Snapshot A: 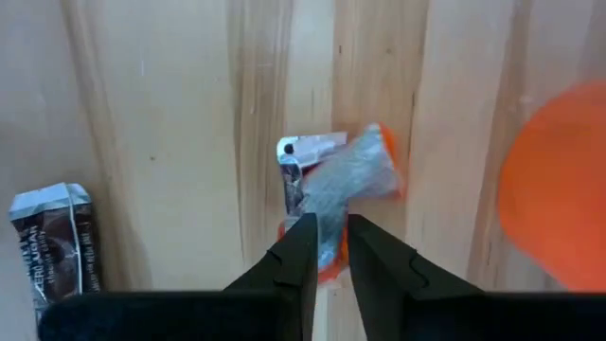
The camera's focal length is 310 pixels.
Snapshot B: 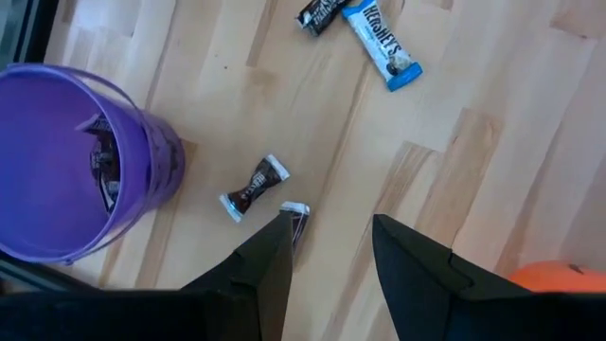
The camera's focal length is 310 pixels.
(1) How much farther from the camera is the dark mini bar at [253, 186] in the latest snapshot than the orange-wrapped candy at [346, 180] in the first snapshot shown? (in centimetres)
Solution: 18.4 cm
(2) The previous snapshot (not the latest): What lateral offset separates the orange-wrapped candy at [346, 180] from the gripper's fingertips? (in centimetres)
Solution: right 0.6 cm
